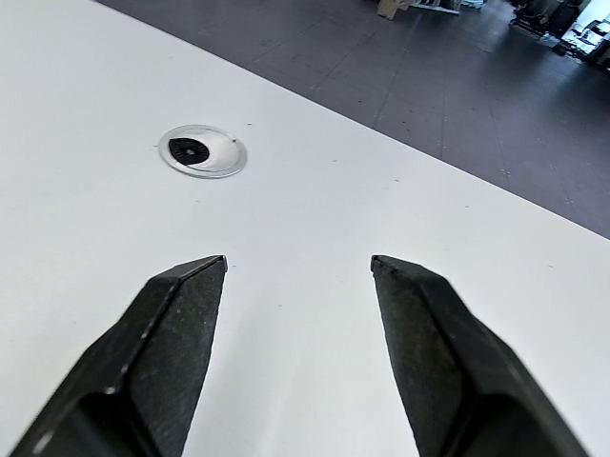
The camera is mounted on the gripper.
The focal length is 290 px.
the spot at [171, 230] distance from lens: 16.9 cm.
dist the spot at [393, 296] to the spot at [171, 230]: 13.6 cm.
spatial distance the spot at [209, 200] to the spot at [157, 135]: 7.2 cm.
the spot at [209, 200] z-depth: 18.9 cm.
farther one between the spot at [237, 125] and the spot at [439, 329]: The spot at [237, 125].
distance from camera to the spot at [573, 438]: 4.8 cm.
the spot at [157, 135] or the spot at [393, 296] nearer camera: The spot at [393, 296].
